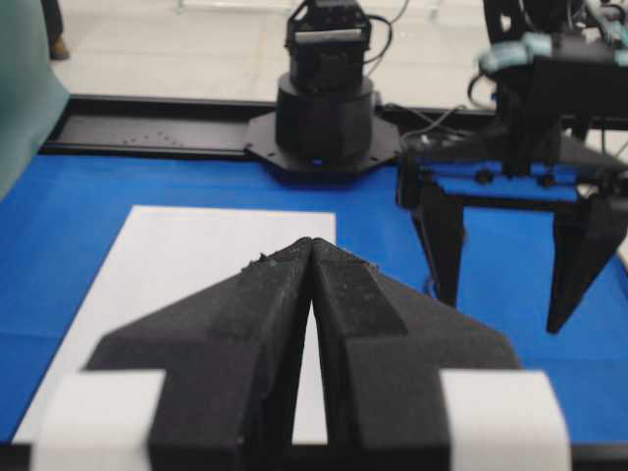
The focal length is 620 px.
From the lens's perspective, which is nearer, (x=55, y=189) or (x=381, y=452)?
(x=381, y=452)

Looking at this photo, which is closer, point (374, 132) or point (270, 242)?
point (270, 242)

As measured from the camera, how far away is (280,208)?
654 mm

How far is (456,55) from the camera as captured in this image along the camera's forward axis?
3159 millimetres

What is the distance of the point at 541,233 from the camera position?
633mm

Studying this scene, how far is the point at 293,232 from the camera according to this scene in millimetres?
612

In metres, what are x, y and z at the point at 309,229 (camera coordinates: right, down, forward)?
(0.007, -0.002, 0.617)

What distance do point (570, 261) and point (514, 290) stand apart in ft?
0.636

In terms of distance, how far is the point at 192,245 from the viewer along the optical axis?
0.585m

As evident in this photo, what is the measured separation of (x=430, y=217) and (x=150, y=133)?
1.687 feet

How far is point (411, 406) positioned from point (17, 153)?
728mm

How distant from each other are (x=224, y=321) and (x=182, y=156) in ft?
2.287

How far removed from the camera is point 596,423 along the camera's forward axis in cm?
43.2

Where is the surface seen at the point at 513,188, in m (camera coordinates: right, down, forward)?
(0.225, -0.045, 0.665)

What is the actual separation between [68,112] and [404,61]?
8.101 feet

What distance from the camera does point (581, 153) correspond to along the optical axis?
14.85 inches

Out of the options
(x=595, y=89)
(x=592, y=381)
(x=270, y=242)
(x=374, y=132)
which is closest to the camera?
(x=595, y=89)

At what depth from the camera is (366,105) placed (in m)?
0.707

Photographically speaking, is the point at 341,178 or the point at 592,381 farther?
the point at 341,178

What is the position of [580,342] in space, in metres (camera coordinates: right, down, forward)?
(0.224, 0.090, 0.502)

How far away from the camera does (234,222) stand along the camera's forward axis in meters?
0.623

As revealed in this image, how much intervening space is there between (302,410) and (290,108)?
38.1 cm

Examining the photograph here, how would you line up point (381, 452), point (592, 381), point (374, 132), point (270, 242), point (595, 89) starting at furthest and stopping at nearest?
point (374, 132), point (270, 242), point (592, 381), point (595, 89), point (381, 452)
